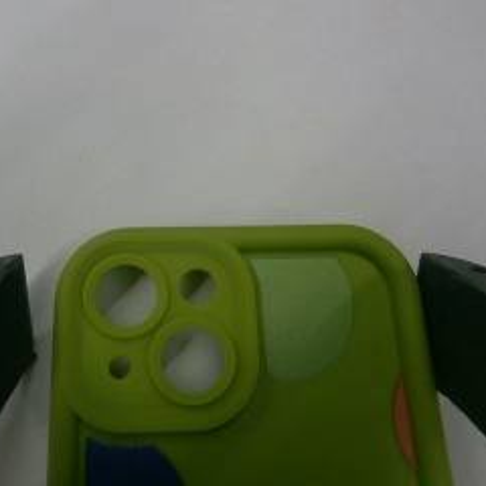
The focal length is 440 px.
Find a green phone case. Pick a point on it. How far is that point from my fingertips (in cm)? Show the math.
Where the fingertips would meet: pixel (220, 272), depth ≈ 11.4 cm
Green phone case: pixel (252, 379), depth ≈ 8.7 cm
Forward = object depth − fingertip depth = 8.7 − 11.4 = -2.7 cm
Right of the fingertips ≈ 0.4 cm
Down from the fingertips ≈ 2.0 cm
Distance = √(forward² + right² + down²) = √((-2.7)² + 0.4² + 2.0²) = 3.4 cm
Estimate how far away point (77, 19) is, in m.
0.127
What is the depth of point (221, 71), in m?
0.122
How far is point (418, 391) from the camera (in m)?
0.080
